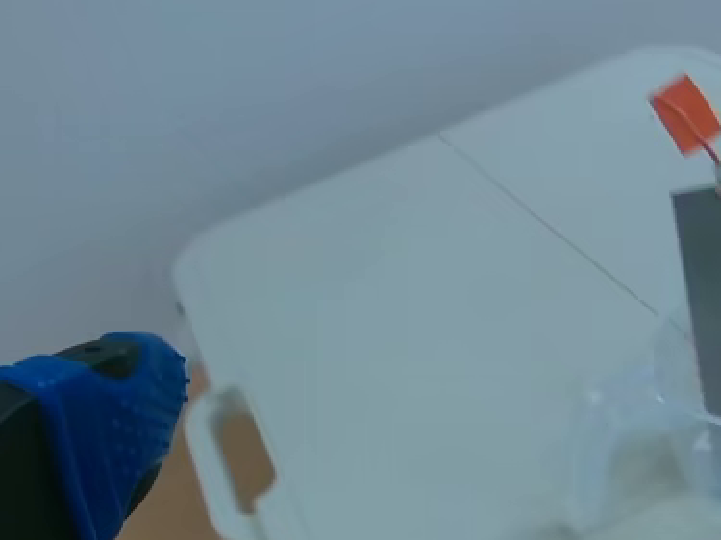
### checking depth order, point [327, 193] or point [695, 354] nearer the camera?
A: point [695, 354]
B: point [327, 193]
A

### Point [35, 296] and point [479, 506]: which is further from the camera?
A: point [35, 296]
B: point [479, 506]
A

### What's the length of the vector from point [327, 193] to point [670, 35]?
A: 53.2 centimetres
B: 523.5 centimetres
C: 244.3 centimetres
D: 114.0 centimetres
A

